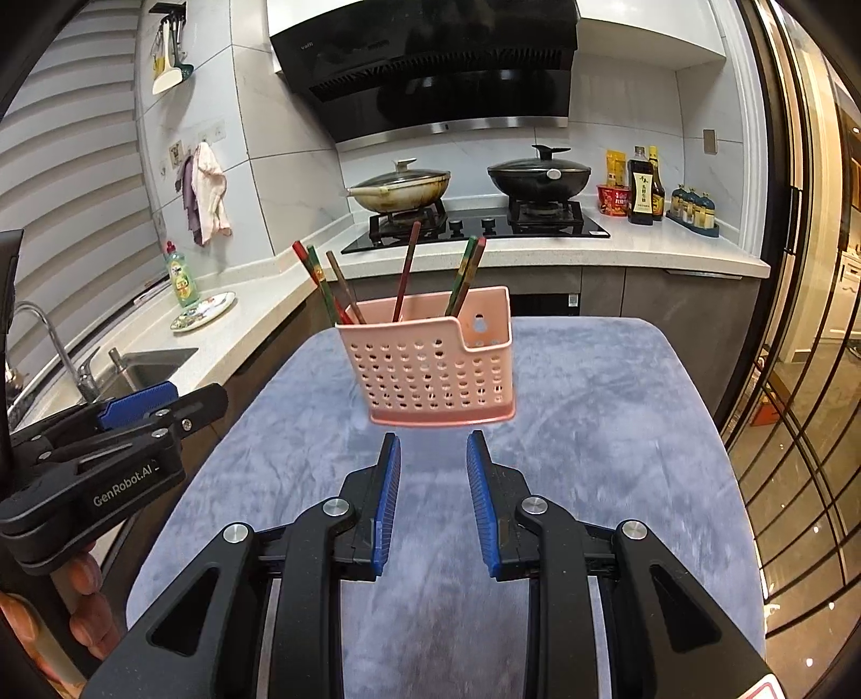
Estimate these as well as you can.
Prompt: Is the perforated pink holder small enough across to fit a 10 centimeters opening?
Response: no

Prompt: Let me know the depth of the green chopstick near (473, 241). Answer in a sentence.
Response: That's 28.1 centimeters.

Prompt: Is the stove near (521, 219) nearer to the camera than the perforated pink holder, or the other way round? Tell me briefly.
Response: The perforated pink holder.

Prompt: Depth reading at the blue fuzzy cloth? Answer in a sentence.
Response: It's 33.6 centimeters away.

